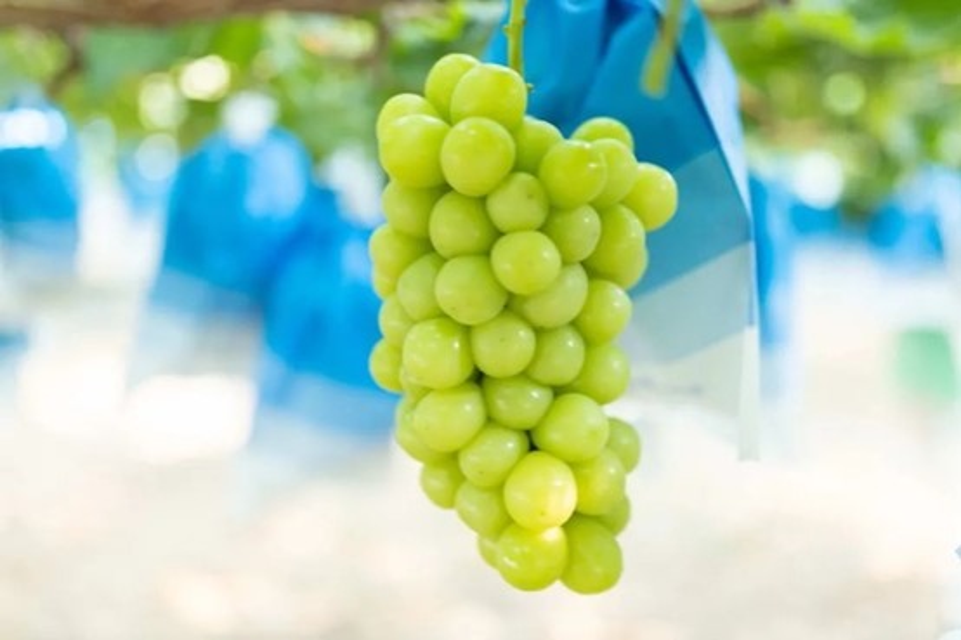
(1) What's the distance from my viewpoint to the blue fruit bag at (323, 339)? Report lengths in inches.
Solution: Maybe 50.0 in.
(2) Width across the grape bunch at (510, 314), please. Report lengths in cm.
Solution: That'd be about 9.5 cm.
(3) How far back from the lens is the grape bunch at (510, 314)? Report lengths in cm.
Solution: It's about 66.0 cm away.
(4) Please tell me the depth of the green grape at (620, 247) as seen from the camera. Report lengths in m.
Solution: It's roughly 0.675 m from the lens.
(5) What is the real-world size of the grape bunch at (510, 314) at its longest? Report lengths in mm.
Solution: My estimate is 205 mm.
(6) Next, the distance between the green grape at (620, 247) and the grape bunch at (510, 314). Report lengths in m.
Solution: roughly 0.053 m
